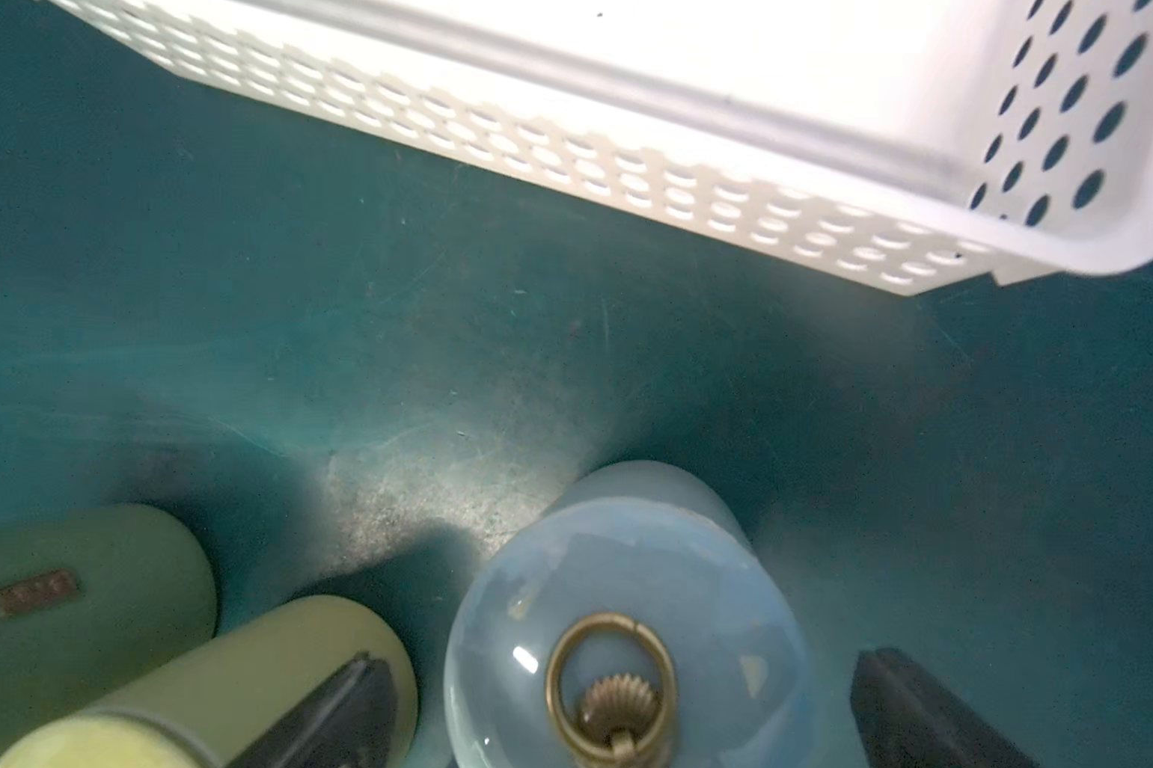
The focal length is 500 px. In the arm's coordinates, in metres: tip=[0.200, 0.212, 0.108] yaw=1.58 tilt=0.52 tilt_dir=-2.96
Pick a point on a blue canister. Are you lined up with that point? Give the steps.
Blue canister: pixel (619, 571)
Going straight down, the gripper lands at: (618, 690)
Gap right in the picture ≈ -0.001 m
Gap up in the picture ≈ 0.019 m
Picture right, in the arm's axes = (cos(yaw), sin(yaw)) = (cos(1.58), sin(1.58)) = (-0.009, 1.000)
Picture up, in the arm's axes = (-sin(yaw), cos(yaw)) = (-1.000, -0.009)
Move = gap right · picture right + gap up · picture up = -0.001 · (-0.009, 1.000) + 0.019 · (-1.000, -0.009) = (-0.019, -0.001) m
Target = tip + move = (0.200, 0.212) + (-0.019, -0.001) = (0.181, 0.211) m
Length of the move = √((-0.019)² + (-0.001)²) = 0.019 m
Lined up (within 0.02 m)? 0.019 < 0.02, so yes
